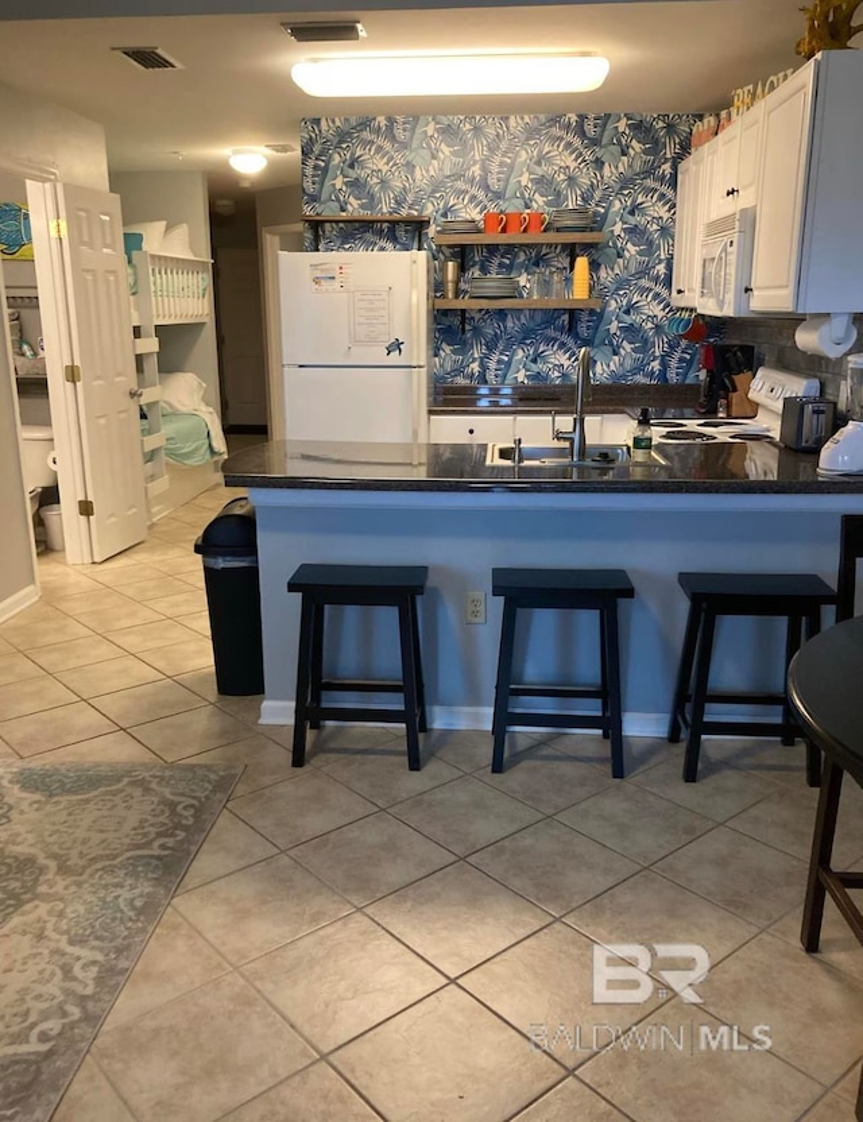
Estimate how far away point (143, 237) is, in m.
6.498
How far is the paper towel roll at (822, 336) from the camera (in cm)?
333.4
